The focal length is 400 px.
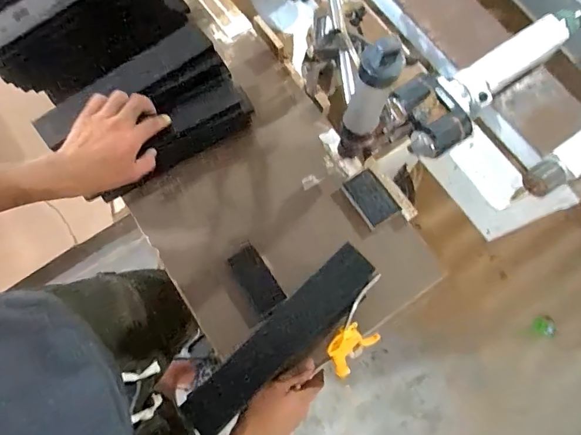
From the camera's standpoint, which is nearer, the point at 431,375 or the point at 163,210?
the point at 163,210

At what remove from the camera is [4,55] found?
1.931ft

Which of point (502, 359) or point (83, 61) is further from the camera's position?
point (502, 359)

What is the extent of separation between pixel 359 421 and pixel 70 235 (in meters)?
1.209

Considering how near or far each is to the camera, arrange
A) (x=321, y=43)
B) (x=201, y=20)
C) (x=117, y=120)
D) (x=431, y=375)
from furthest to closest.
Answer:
(x=431, y=375) → (x=201, y=20) → (x=321, y=43) → (x=117, y=120)

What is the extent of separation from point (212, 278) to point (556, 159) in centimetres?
61.7

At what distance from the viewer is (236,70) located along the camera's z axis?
0.751m

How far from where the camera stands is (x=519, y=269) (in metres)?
1.593

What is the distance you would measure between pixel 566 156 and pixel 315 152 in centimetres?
42.8

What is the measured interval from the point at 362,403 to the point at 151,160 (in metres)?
1.164

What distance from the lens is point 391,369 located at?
1408 millimetres

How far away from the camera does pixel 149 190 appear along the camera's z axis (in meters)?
0.700

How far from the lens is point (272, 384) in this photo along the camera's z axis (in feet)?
1.976

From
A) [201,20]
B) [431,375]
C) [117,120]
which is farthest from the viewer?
[431,375]

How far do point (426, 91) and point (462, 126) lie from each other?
3.49 inches

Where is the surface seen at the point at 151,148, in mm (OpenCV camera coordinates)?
(-209, -103, 606)

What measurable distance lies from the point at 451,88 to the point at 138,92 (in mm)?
537

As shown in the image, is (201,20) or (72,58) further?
(201,20)

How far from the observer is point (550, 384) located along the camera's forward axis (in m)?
1.531

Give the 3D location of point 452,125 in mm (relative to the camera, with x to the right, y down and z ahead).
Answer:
(278, -159, 694)

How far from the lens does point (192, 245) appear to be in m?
0.684

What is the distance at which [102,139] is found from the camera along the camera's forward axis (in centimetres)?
53.4

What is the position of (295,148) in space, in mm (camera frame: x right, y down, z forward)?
(9, -124, 725)
